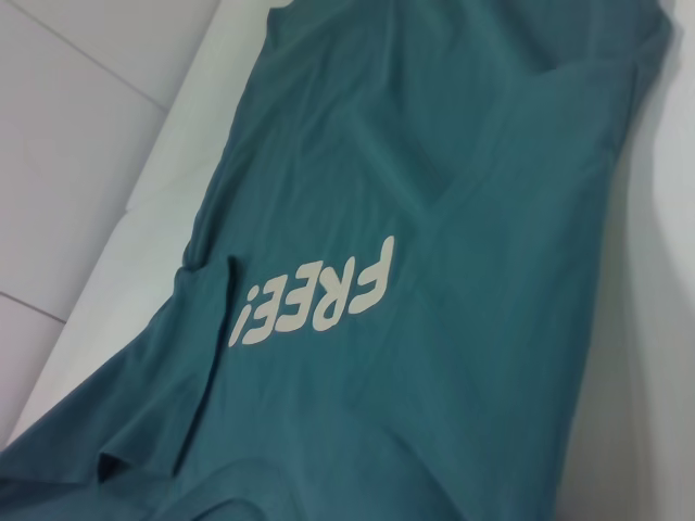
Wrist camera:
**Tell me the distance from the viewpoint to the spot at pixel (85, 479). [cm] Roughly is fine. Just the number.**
54

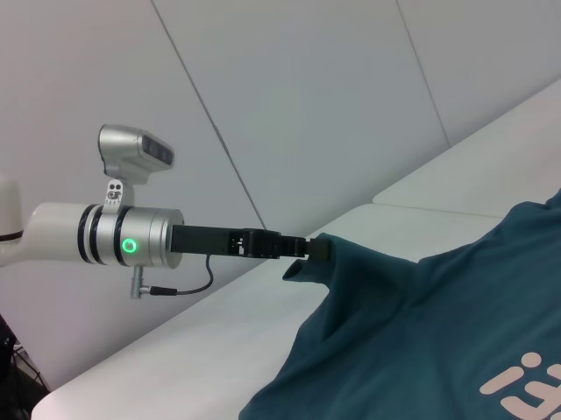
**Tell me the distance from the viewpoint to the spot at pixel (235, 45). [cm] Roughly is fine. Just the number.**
80

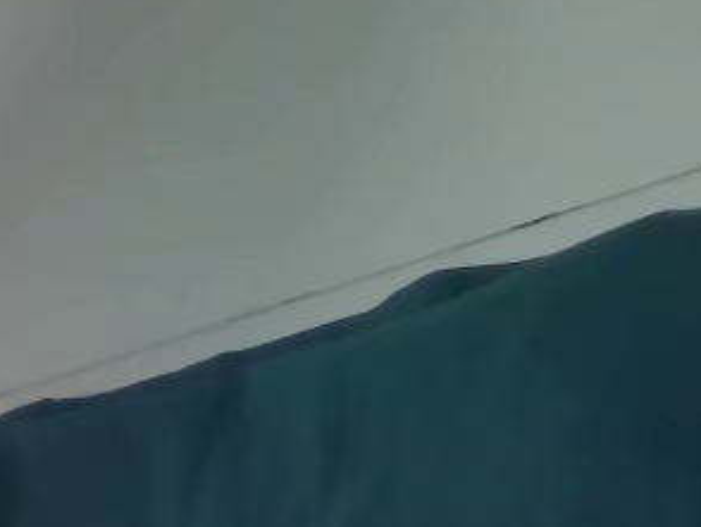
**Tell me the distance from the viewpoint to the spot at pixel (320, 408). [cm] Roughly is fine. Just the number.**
48

